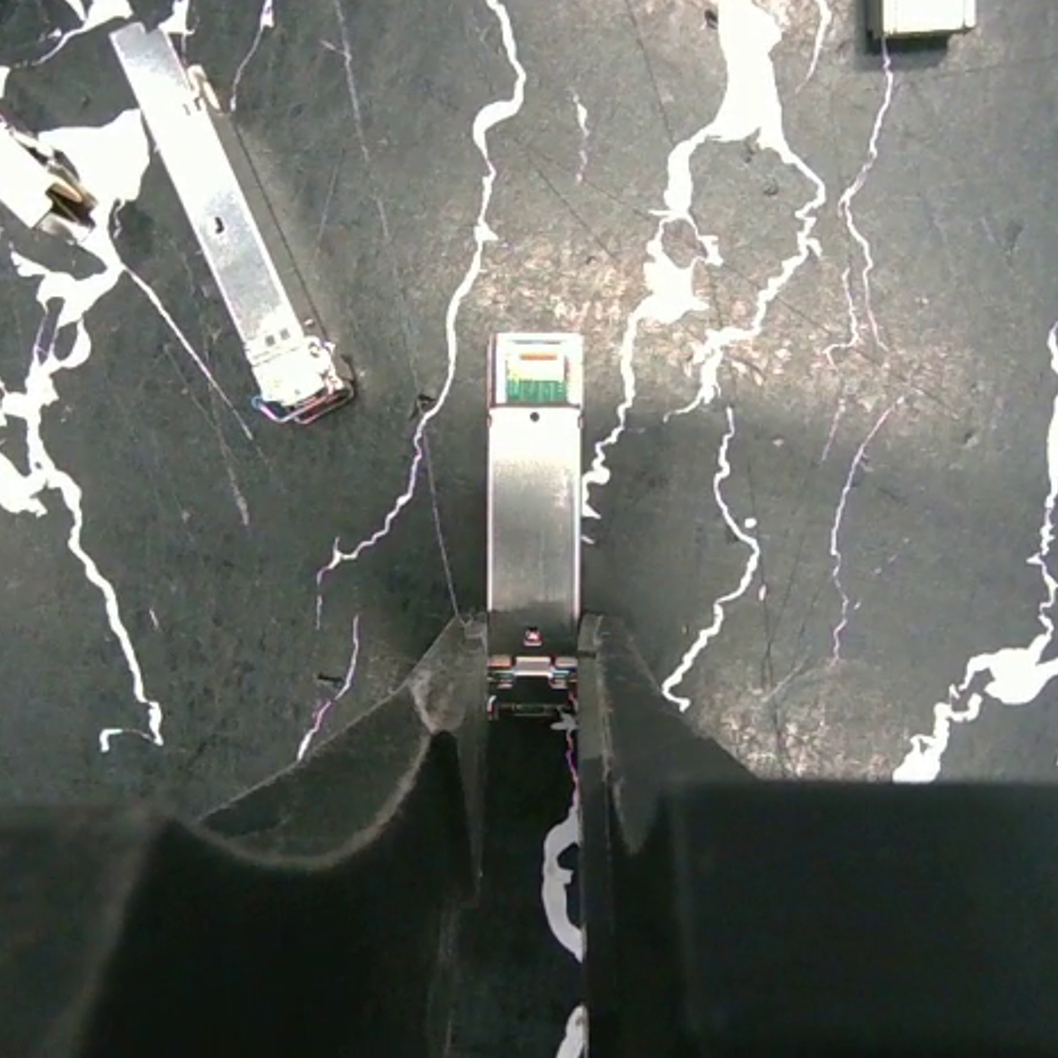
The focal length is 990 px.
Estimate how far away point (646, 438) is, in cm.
15.0
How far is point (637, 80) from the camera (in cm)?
14.5
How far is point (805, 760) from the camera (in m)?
0.15
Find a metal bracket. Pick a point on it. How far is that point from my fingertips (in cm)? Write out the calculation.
Where the fingertips would meet: pixel (533, 640), depth ≈ 14.9 cm
Metal bracket: pixel (193, 134), depth ≈ 13.3 cm
Ahead = object depth - fingertip depth = 13.3 - 14.9 = -1.6 cm
Right of the fingertips ≈ -4.6 cm
Down from the fingertips ≈ -7.0 cm
Straight-line distance = √(ahead² + right² + down²) = √((-1.6)² + (-4.6)² + (-7.0)²) = 8.5 cm
